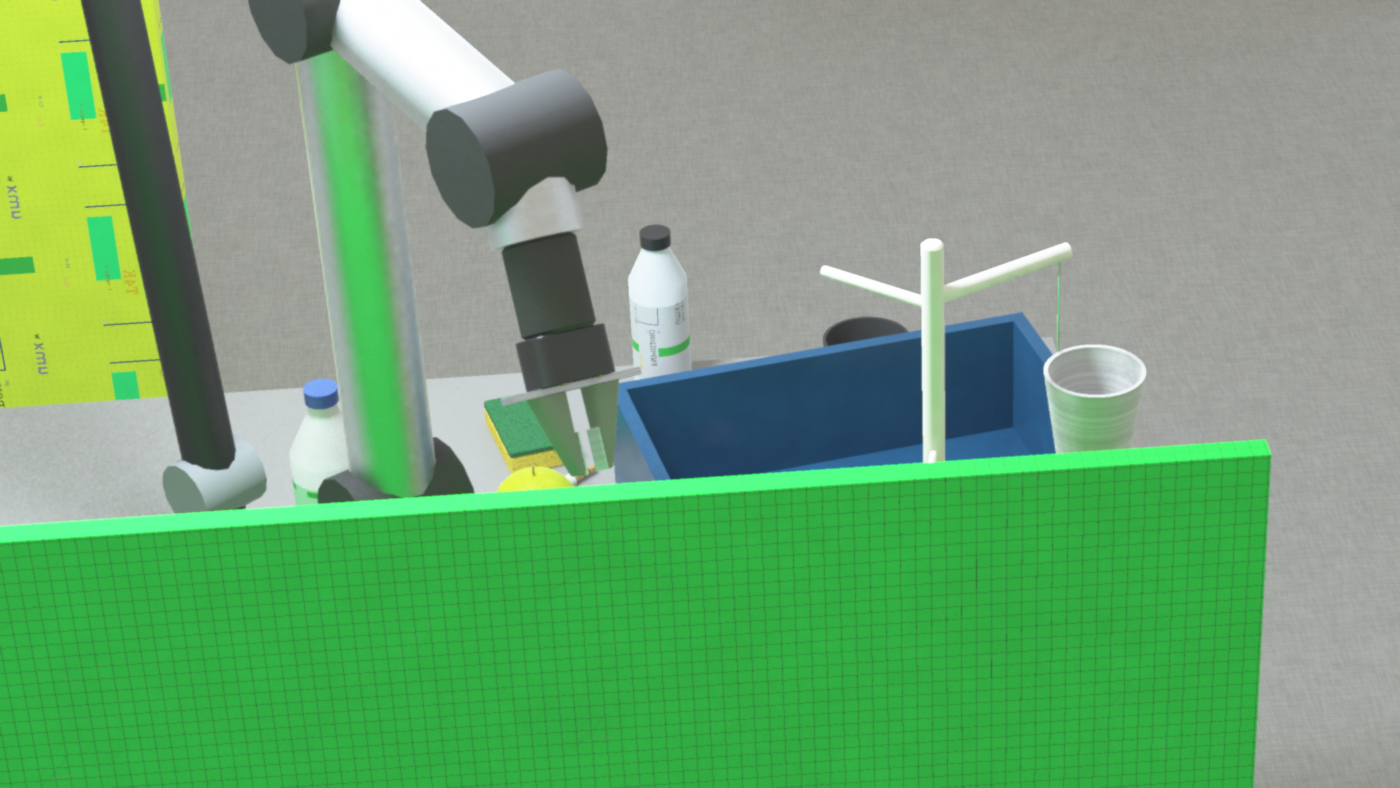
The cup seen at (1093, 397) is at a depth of 2.62 metres.
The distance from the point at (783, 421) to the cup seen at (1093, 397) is 0.52 metres.
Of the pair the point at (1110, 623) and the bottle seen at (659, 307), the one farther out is the bottle seen at (659, 307).
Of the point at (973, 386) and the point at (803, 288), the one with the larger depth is the point at (803, 288).
